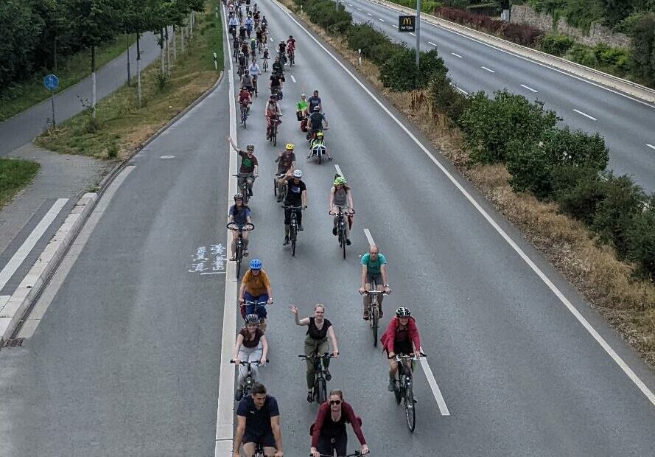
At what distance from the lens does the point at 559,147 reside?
68.4 ft

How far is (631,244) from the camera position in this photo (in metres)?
15.7

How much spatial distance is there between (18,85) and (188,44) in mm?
16752

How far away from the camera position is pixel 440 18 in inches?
2960

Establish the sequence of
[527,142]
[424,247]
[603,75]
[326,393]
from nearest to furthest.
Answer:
[326,393] < [424,247] < [527,142] < [603,75]

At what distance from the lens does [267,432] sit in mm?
9359

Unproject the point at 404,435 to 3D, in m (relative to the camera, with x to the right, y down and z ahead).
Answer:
(0.99, 2.65, 10.95)

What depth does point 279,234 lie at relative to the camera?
19312 millimetres

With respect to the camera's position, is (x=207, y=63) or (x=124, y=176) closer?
(x=124, y=176)

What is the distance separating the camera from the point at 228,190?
75.0ft

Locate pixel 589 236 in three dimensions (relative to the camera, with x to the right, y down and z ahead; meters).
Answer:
(5.52, 0.16, 17.98)

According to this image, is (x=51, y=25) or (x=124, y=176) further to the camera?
(x=51, y=25)

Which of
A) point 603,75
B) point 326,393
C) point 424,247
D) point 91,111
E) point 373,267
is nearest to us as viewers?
point 326,393

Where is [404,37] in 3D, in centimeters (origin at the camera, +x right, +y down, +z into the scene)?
(547, -1346, 6034)

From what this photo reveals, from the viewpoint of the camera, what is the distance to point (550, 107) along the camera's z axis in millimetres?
35719

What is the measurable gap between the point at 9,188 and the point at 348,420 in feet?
56.1

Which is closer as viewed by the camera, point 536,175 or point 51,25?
point 536,175

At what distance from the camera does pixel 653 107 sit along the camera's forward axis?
36.6 metres

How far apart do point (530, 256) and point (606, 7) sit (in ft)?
133

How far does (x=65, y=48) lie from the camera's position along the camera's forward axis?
5434 centimetres

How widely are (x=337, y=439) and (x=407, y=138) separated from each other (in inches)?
817

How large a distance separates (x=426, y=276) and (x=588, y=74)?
3270 cm

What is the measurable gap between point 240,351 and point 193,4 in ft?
136
